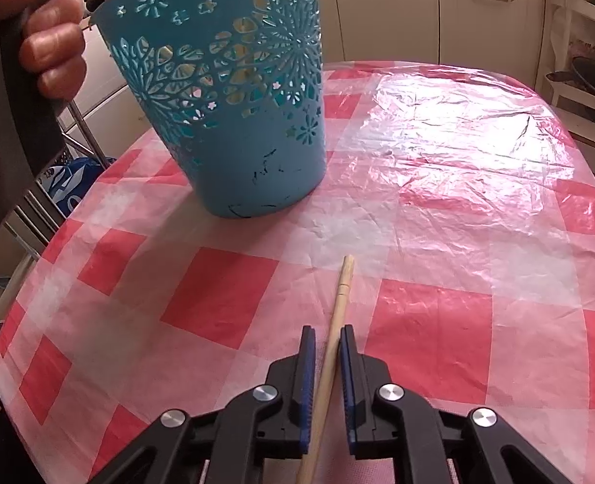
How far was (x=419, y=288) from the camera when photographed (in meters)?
0.14

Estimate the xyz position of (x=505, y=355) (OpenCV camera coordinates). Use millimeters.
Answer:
(91, 49, 101)

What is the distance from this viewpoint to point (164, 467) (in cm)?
4.6

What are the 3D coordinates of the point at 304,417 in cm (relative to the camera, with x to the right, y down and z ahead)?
(0.1, 4.7, 7.0)

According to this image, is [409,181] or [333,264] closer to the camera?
[333,264]

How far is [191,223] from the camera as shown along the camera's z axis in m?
0.21

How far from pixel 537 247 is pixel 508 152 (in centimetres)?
10.0

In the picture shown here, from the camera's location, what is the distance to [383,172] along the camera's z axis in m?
0.20

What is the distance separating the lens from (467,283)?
5.09 inches

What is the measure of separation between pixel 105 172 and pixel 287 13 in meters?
0.31

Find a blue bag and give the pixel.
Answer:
[71, 182]

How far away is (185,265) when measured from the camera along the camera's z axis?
0.18 m

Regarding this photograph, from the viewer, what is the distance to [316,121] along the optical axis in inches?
6.78

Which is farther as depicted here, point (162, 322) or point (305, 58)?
point (162, 322)

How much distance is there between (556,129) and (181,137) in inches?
12.61

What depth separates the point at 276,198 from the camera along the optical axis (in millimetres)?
186

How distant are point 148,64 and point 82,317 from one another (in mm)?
171

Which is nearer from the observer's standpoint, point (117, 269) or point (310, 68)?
point (310, 68)

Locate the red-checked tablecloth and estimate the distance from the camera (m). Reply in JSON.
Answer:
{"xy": [448, 230], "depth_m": 0.153}
